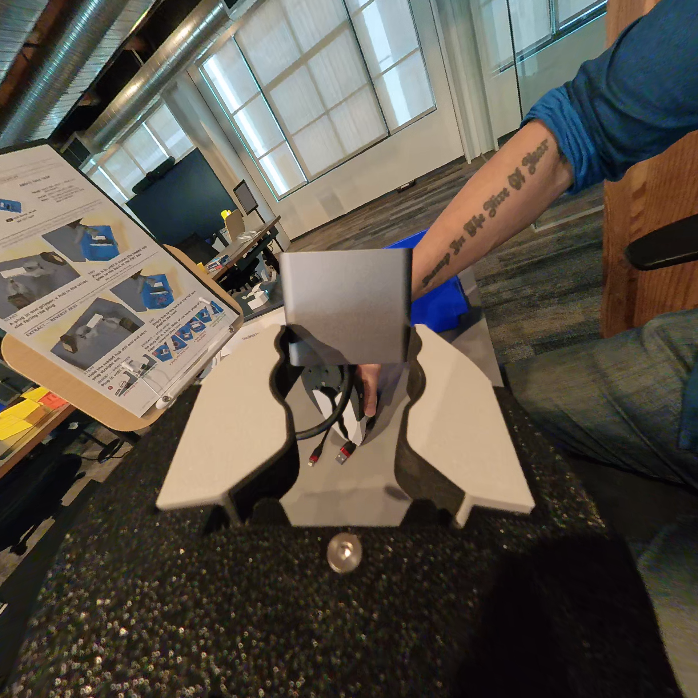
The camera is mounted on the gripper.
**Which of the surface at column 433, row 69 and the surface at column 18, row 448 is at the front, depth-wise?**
the surface at column 18, row 448

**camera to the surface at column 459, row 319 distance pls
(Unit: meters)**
0.49 m

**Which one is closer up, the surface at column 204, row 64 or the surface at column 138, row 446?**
the surface at column 138, row 446

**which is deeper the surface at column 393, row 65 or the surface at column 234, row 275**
the surface at column 393, row 65

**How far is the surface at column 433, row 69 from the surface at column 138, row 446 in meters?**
5.45 m

